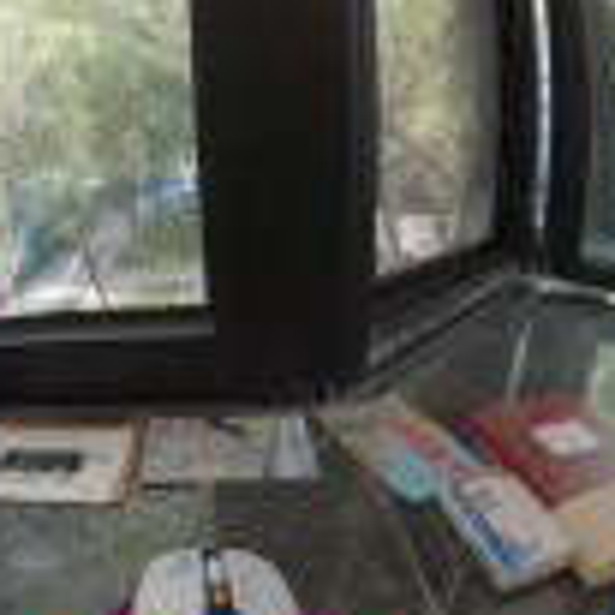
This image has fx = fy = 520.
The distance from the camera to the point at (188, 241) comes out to 19.9 inches.
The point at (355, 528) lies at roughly 14.1 inches from the camera.
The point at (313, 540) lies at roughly 13.5 inches from the camera.
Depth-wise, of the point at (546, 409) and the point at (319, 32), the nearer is the point at (319, 32).
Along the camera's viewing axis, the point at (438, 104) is 29.0 inches out.
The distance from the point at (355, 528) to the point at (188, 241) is 12.2 inches.
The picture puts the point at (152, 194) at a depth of 19.2 inches.
